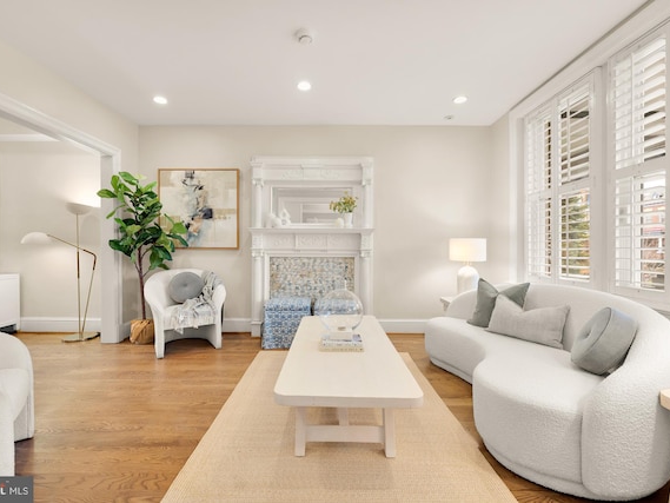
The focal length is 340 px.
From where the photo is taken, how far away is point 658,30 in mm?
2215

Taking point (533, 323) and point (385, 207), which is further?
point (385, 207)

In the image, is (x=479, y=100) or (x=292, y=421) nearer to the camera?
(x=292, y=421)

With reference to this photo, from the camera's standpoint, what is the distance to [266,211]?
14.3 ft

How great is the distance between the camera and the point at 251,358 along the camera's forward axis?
133 inches

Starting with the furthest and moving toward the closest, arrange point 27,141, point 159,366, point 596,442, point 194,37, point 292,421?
point 27,141 → point 159,366 → point 194,37 → point 292,421 → point 596,442

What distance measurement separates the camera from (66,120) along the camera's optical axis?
3150 millimetres

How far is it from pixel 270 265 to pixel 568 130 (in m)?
3.43

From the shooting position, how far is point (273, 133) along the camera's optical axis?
4.34 m

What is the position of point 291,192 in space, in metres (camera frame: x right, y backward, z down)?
(-0.57, -4.33, -0.76)

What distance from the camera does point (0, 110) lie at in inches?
98.8

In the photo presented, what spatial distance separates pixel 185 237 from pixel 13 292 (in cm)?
221

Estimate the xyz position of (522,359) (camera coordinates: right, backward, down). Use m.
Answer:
(1.16, -2.11, 0.67)

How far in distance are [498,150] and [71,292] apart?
571 centimetres

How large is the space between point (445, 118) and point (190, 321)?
3750 mm

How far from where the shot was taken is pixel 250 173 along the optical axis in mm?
4345

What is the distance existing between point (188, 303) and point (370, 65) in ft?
9.82

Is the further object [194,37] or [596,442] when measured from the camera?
[194,37]

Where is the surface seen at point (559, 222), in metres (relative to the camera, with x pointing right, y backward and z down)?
(2.10, -3.19, -0.28)

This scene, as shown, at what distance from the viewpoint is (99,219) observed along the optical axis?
14.1 feet

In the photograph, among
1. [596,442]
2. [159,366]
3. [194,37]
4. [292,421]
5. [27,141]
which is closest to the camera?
[596,442]

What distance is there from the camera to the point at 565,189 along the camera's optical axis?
10.2 ft

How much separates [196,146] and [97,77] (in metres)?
1.34
